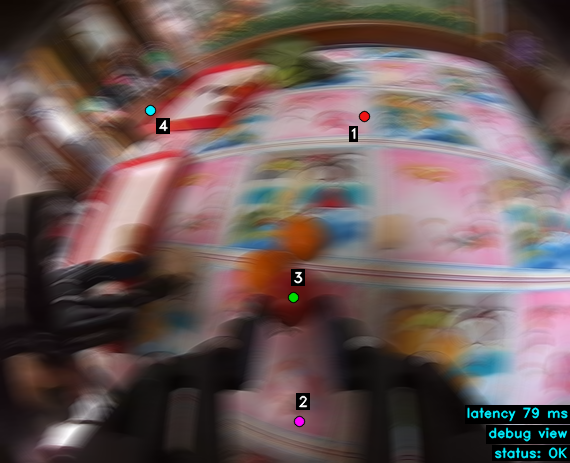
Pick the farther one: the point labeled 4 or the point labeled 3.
the point labeled 4
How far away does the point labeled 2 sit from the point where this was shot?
about 0.127 m
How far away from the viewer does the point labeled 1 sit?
about 0.238 m
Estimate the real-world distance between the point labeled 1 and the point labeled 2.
about 0.334 m
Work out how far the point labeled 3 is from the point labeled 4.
about 1.639 m
